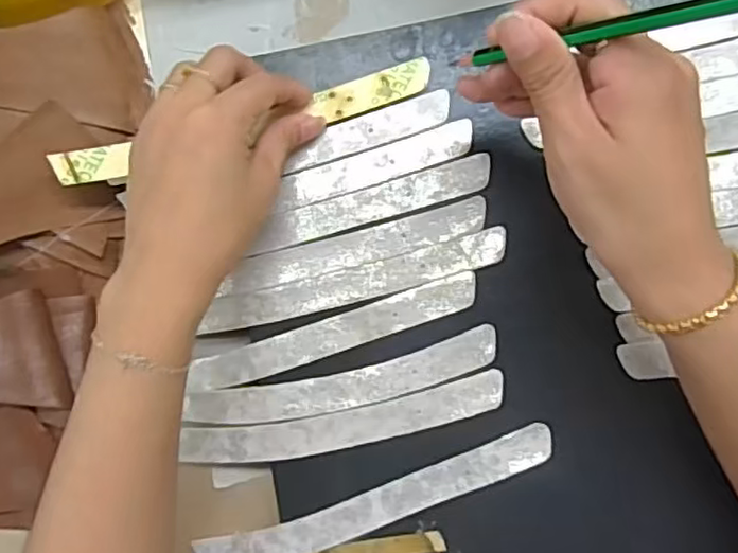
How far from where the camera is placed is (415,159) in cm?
36.9

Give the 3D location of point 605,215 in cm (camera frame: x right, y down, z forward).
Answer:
(8.7, -2.4, 26.1)

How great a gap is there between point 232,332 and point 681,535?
0.243 m

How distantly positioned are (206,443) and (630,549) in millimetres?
221

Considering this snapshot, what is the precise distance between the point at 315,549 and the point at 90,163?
0.769 ft

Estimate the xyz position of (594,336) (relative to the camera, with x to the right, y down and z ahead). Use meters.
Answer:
(0.114, 0.029, 0.367)

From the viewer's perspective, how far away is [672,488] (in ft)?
1.178

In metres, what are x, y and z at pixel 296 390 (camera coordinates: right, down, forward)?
(-0.040, 0.059, 0.371)

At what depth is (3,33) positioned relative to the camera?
0.368 metres

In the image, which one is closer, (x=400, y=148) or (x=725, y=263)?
(x=725, y=263)

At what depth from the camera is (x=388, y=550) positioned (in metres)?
0.373

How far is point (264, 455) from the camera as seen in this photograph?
14.76 inches

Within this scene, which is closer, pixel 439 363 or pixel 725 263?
pixel 725 263

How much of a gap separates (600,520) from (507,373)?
3.23 inches

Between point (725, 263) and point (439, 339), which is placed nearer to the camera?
point (725, 263)

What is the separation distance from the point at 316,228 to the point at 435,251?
0.213ft

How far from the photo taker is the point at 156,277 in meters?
0.299

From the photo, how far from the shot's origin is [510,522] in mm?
368

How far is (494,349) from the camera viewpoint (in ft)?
1.210

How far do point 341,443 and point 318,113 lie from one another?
175mm

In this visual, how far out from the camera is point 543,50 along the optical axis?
25.1 centimetres
